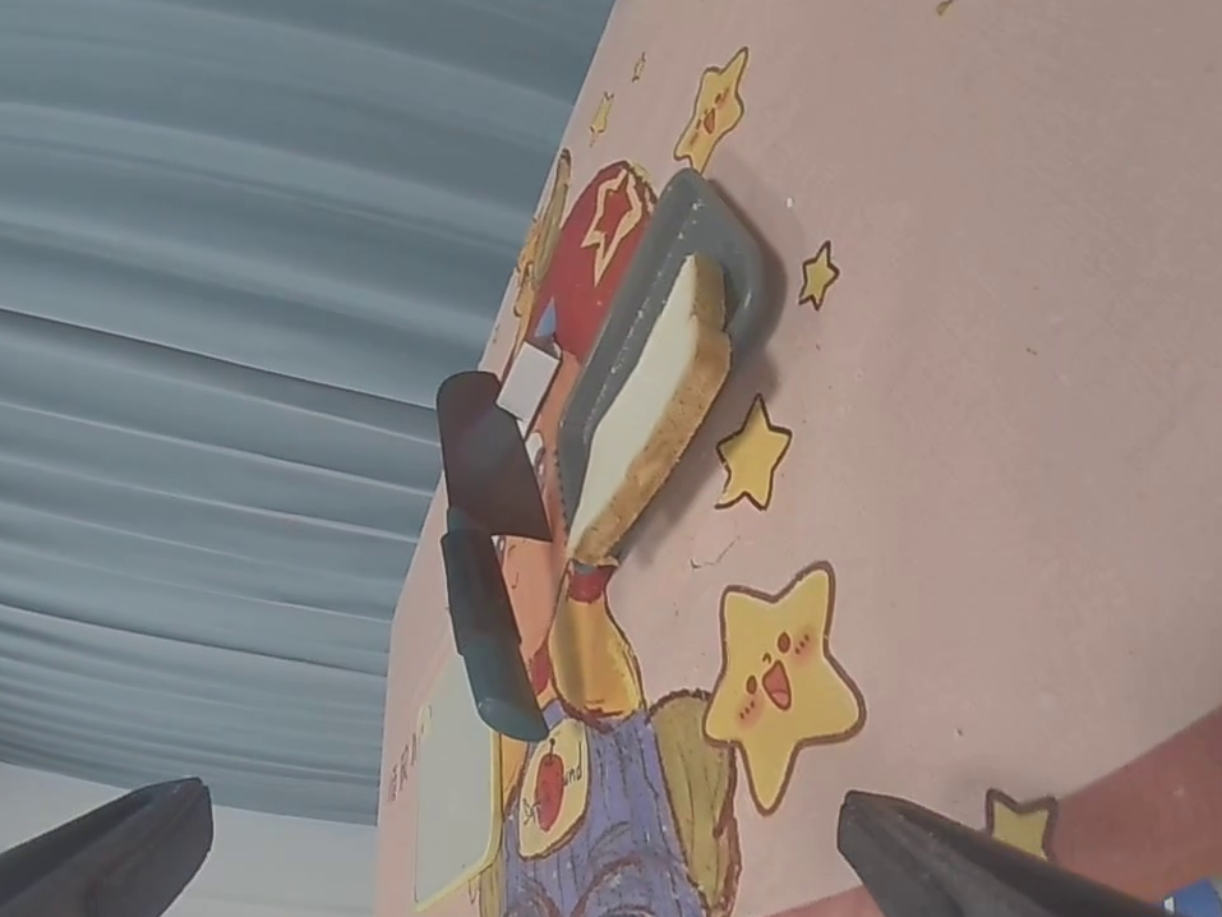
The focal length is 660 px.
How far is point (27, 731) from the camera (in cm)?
254.1
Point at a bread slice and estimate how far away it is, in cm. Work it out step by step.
Pixel: (645, 429)
Edges: (573, 559), (723, 286)
Size in the image = sqrt((723 - 573)^2 + (559 - 286)^2) = 311 px
Physical size ≈ 10.8 cm
Distance from the camera = focal length * physical size / size in the image = 660 * 10.8 / 311 = 22.9 cm
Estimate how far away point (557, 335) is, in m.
0.434
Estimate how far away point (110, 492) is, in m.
1.473
